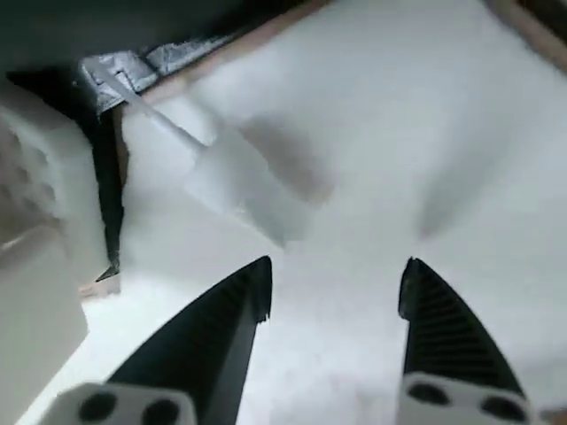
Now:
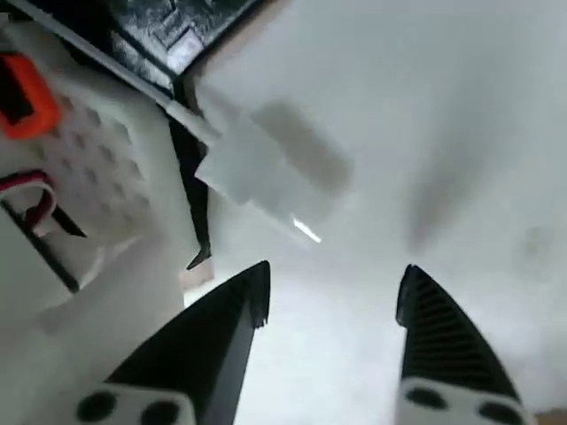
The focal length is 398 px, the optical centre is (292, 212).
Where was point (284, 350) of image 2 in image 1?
hidden
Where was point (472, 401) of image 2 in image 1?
on the gripper
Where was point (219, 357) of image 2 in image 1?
on the gripper
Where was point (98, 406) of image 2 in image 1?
on the gripper
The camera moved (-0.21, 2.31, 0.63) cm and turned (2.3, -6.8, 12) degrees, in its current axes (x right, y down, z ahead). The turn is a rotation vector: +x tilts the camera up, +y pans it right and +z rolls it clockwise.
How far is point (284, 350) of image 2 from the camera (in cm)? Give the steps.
In image 1: hidden, so can't triangulate
Depth by eye ≈ 17.4 cm
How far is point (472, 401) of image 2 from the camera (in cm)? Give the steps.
In image 1: it moves with the camera, so can't triangulate
Depth by eye ≈ 7.4 cm
